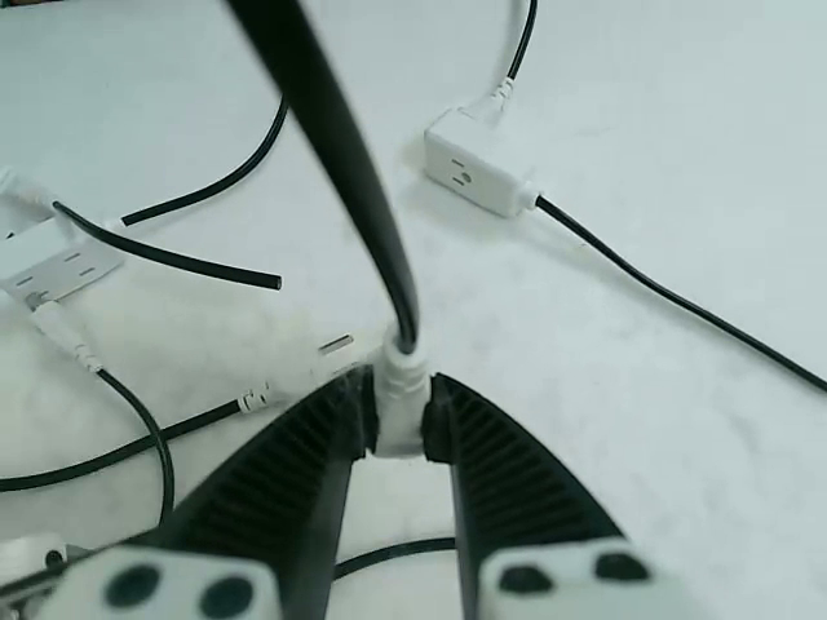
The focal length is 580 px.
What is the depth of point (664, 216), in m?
0.251
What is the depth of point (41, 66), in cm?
33.9
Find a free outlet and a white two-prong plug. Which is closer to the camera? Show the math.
Free outlet: pixel (477, 175), depth ≈ 24.6 cm
White two-prong plug: pixel (402, 368), depth ≈ 11.9 cm
Compare the depths: 11.9 < 24.6
Closer to the camera: white two-prong plug
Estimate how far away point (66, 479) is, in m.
0.233
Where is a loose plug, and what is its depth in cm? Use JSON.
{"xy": [295, 372], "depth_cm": 24.2}
